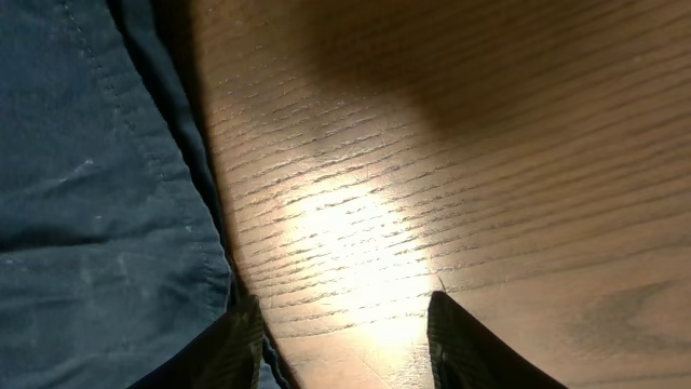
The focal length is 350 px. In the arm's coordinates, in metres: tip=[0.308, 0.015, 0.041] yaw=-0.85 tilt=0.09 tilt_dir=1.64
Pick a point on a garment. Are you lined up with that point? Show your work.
Garment: at (116, 270)
Where the gripper would land: (352, 227)
Error right in the image ≈ -0.110 m
Error up in the image ≈ -0.027 m
Image right, in the arm's axes = (cos(yaw), sin(yaw)) = (cos(-0.85), sin(-0.85)) = (0.660, -0.751)
Image up, in the arm's axes = (-sin(yaw), cos(yaw)) = (0.751, 0.660)
Move = error right * image right + error up * image up = -0.110 * (0.660, -0.751) + (-0.027) * (0.751, 0.660) = (-0.093, 0.065) m
New position = tip + move = (0.308, 0.015) + (-0.093, 0.065) = (0.215, 0.080) m
Distance to move = sqrt((-0.093)^2 + 0.065^2) = 0.113 m
Lined up (within 0.02 m)? 0.113 >= 0.02, so no
